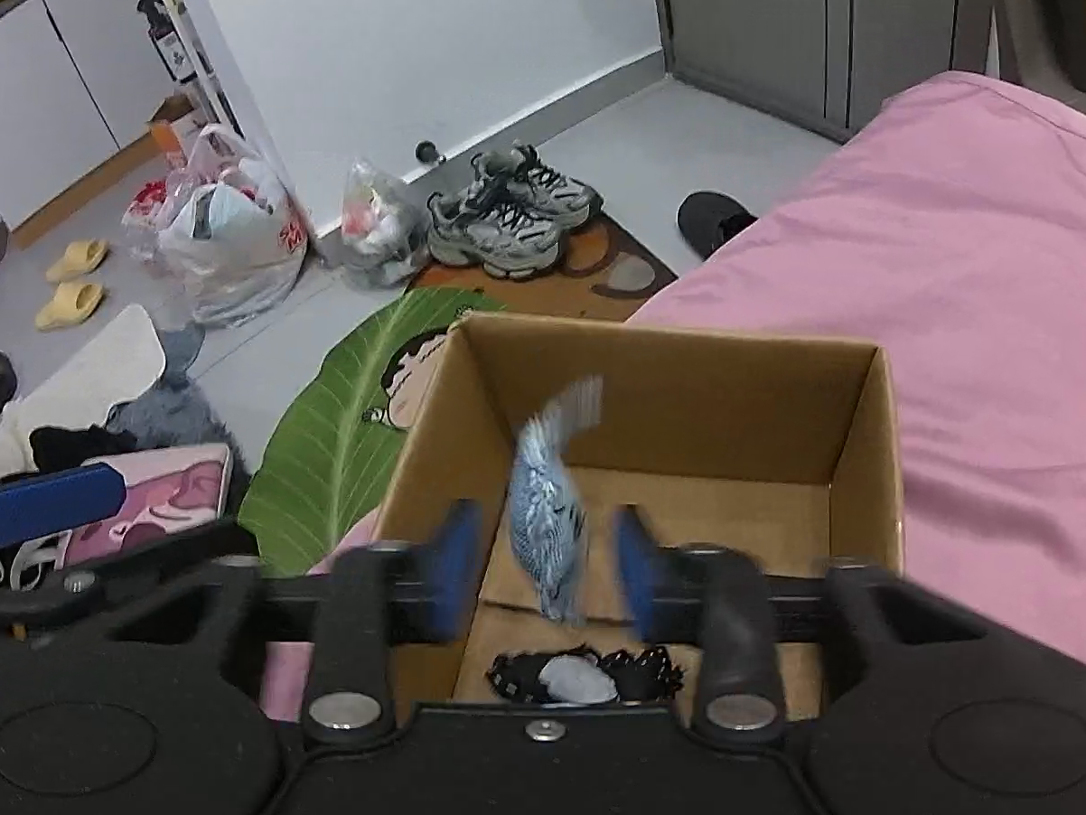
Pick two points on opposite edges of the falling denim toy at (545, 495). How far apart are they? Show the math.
Actual span: about 1.4 cm
Endpoints: (507, 491), (580, 499)
Apparent span = sqrt((580 - 507)^2 + (499 - 491)^2) = 73 px
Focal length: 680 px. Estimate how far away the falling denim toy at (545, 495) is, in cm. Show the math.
Distance = focal length * actual span / apparent span = 680 * 1.4 / 73 = 13.0 cm
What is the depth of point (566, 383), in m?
0.26
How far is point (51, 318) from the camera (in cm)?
136.9
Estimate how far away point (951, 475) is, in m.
0.26
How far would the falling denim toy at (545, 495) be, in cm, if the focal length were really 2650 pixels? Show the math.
Distance = focal length * actual span / apparent span = 2650 * 1.4 / 73 = 50.8 cm
